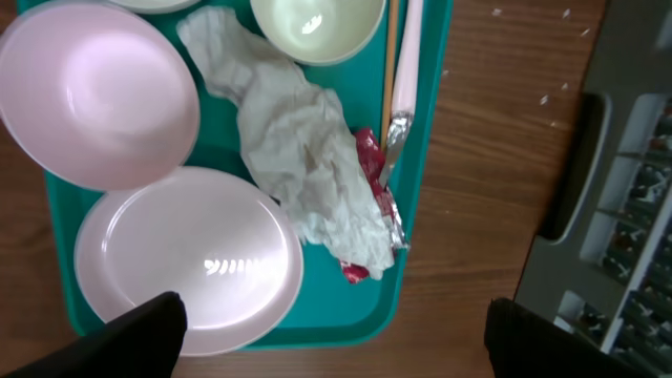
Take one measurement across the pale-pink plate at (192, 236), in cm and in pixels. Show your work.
Real size ≈ 18.6 cm
Edge pixels: (89, 213), (293, 303)
Size in pixels = √((293 − 89)² + (303 − 213)²) = 223 px
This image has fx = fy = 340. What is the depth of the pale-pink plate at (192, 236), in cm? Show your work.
Distance = focal length × real size ÷ size in pixels = 340 × 18.6 ÷ 223 = 28.4 cm
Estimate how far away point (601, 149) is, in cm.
30.8
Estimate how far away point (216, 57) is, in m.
0.219
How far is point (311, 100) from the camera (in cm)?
24.0
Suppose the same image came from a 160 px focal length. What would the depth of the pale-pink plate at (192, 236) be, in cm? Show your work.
Distance = focal length × real size ÷ size in pixels = 160 × 18.6 ÷ 223 = 13.3 cm
